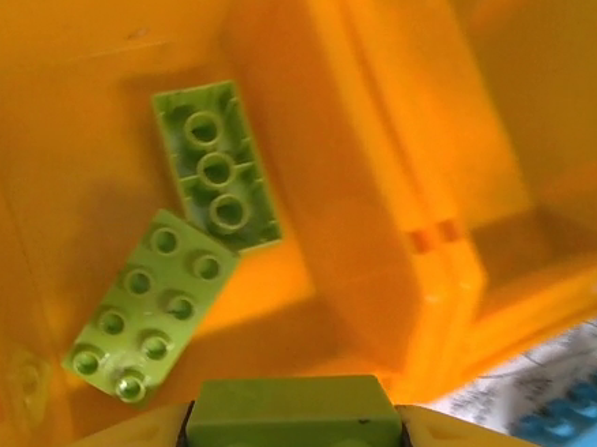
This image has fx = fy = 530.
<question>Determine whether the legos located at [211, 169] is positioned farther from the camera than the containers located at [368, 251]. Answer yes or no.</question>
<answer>Yes.</answer>
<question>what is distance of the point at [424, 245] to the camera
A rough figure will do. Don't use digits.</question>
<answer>Six inches.</answer>
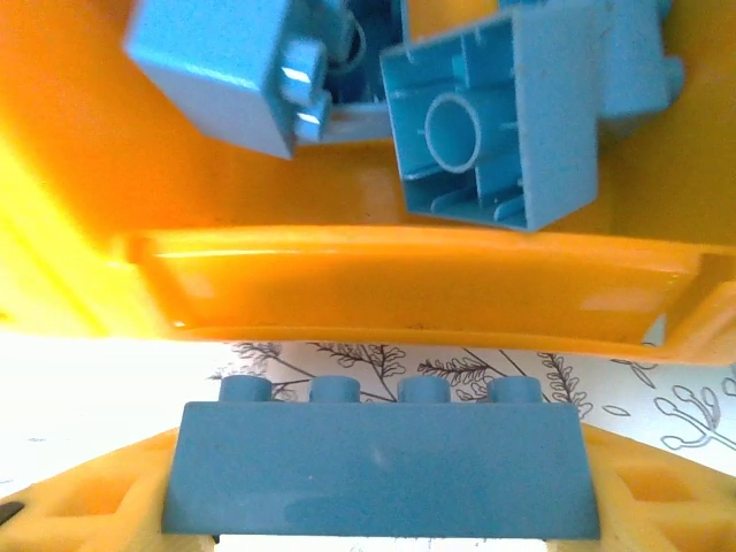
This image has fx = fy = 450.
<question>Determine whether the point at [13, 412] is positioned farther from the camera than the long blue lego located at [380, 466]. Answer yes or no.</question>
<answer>Yes.</answer>
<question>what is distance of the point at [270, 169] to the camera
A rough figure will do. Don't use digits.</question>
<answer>Five inches.</answer>
